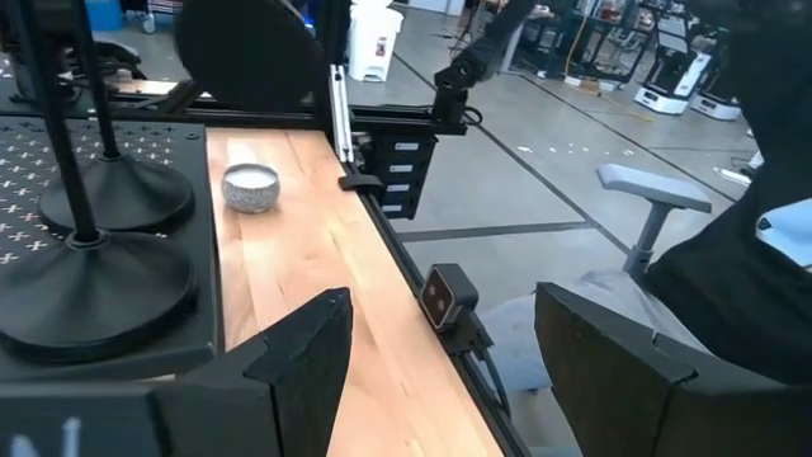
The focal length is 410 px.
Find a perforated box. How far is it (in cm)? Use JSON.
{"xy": [31, 151], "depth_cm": 24.3}
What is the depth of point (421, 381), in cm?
33.4
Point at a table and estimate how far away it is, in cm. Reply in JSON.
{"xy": [317, 254], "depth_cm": 43.4}
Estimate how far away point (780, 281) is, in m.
0.621
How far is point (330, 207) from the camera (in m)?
0.510
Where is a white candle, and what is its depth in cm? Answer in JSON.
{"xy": [249, 182], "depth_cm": 45.9}
